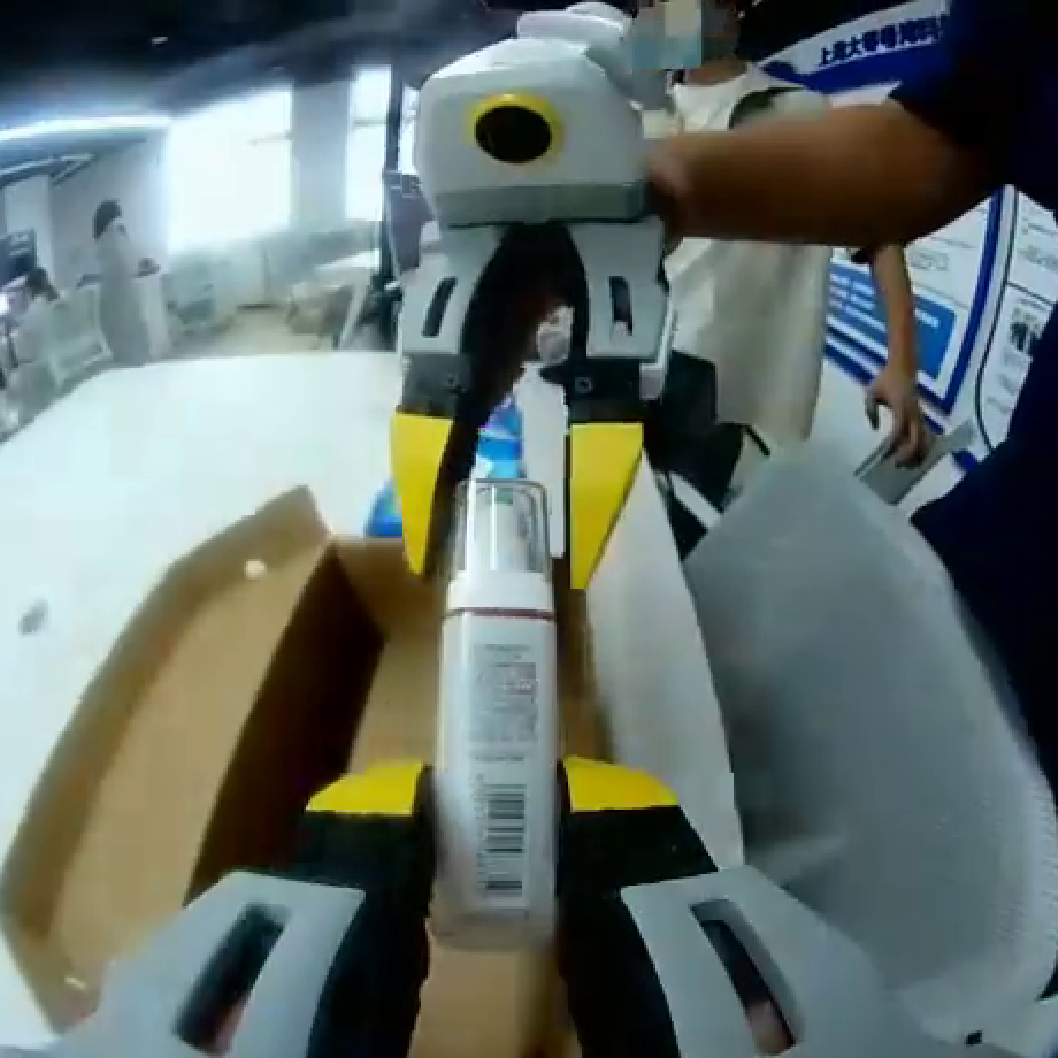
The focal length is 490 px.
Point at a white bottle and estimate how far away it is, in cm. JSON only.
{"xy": [495, 737], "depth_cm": 10.0}
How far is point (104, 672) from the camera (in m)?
0.235
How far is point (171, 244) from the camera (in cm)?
335.3
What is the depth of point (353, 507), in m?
0.459
